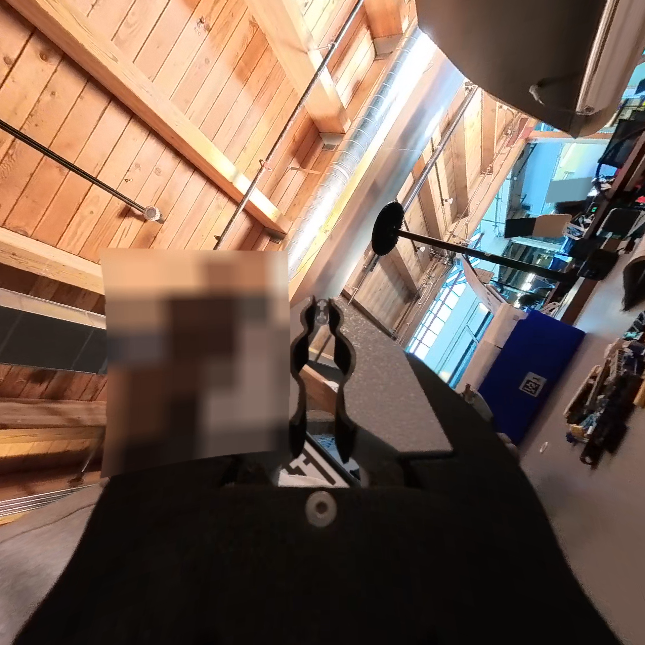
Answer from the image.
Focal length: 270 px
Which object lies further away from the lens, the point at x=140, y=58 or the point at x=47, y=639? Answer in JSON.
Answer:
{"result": "point at x=140, y=58"}
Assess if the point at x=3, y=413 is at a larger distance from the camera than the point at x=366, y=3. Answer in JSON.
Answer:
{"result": false}
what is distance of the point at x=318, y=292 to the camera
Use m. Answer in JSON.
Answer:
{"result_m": 3.05}
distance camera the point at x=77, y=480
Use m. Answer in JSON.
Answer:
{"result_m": 2.47}
